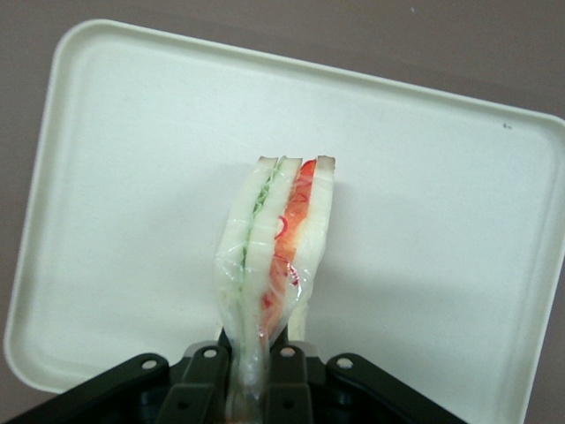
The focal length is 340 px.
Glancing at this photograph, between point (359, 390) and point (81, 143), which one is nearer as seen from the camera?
point (359, 390)

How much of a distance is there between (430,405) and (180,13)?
27.6 cm

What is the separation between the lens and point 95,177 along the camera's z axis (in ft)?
0.811

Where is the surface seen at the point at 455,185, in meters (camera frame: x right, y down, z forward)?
(0.125, -0.022, 0.250)

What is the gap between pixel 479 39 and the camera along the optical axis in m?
0.247

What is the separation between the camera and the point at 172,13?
24.6 centimetres

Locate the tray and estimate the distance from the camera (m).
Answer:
(116, 177), 0.247 m

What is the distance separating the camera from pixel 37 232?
248 millimetres

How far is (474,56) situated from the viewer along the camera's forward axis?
248mm

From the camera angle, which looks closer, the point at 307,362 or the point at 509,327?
the point at 307,362

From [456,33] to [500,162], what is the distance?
99mm

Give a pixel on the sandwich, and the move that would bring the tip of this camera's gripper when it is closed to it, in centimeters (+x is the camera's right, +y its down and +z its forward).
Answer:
[278, 248], offset (1.0, -3.9, -2.4)

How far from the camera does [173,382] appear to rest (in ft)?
0.356

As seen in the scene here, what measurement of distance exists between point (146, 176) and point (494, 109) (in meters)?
0.256

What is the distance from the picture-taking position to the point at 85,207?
0.248 m

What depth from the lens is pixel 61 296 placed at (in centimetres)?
25.0

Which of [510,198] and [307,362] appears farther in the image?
[510,198]

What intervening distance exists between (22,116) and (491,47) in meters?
0.345

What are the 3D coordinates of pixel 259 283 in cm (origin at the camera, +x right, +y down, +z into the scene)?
(-1.0, 2.5, 13.1)
